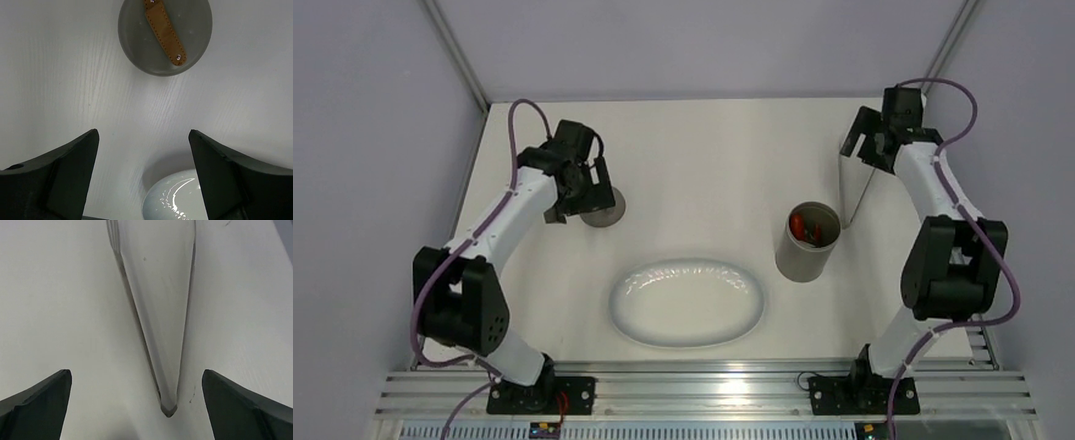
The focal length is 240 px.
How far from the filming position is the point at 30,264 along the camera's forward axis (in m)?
0.351

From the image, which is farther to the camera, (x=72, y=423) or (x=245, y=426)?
(x=72, y=423)

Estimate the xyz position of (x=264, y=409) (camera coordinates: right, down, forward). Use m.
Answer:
(0.042, 0.028, 0.085)

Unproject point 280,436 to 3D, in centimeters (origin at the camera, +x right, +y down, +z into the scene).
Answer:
(3.9, 3.1, 6.9)

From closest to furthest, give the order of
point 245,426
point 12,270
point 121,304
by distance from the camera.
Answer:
point 245,426
point 121,304
point 12,270

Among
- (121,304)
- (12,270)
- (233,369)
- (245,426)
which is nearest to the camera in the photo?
(245,426)

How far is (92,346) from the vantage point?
1.106 feet

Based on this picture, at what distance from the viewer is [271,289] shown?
30.5 cm

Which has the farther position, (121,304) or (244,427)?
(121,304)

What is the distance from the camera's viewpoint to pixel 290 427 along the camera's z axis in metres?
0.065

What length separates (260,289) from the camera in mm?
306

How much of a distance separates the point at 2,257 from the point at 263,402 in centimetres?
39.4

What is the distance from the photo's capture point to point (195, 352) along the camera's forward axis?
1.041 feet

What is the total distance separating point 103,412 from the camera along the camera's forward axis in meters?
0.335

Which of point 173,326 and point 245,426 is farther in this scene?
point 173,326

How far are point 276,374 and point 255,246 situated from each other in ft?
0.530

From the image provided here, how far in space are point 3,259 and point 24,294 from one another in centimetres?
6.2

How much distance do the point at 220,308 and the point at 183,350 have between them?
7.1 cm

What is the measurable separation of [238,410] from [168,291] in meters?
0.240

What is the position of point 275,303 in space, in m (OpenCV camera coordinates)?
(0.159, -0.033, 0.304)

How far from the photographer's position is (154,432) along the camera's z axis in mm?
325

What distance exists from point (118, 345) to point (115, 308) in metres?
0.050

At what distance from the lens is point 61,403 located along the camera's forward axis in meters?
0.128
